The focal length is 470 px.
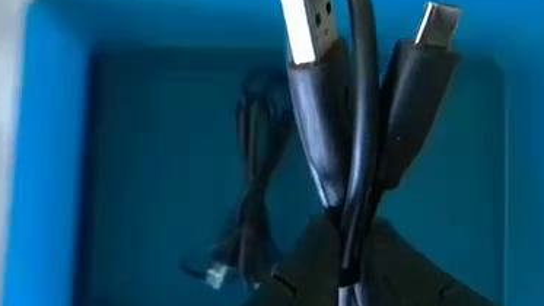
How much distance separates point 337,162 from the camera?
0.299ft

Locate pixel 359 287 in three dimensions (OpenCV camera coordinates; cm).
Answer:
(1.7, 2.6, 8.9)

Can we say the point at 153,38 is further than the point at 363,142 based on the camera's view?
Yes

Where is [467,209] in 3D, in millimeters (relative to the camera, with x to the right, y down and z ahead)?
(111, 32, 259)

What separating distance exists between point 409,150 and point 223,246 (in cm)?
17.9

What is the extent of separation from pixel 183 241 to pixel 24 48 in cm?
12.4

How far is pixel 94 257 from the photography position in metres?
0.273

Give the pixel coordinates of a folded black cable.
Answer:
(343, 118)

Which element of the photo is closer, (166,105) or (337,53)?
(337,53)

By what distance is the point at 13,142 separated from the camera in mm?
220

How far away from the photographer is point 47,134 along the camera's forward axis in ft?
0.791

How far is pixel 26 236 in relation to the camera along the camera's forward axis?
0.230 meters

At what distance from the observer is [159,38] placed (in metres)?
0.274

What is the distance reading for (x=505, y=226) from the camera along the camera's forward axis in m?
0.255

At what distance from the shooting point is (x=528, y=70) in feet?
0.792

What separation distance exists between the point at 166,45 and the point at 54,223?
0.115 m

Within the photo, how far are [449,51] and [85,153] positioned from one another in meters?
0.235

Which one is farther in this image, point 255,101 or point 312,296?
point 255,101
